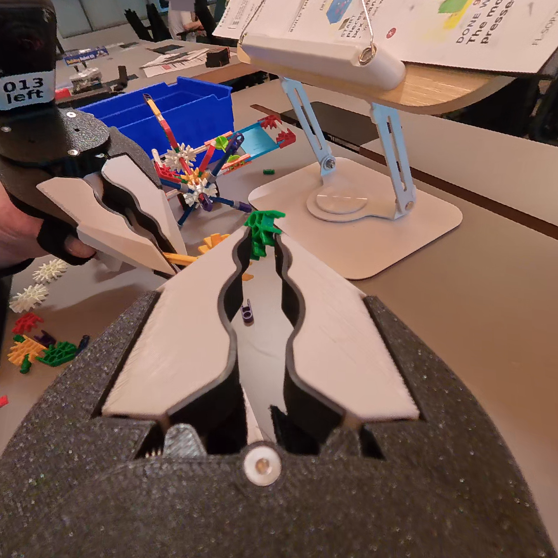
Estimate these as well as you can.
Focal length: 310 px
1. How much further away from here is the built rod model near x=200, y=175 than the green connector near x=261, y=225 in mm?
About 205 mm.
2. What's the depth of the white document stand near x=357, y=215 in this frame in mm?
About 355 mm.
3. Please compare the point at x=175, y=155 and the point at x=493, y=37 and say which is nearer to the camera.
The point at x=493, y=37.
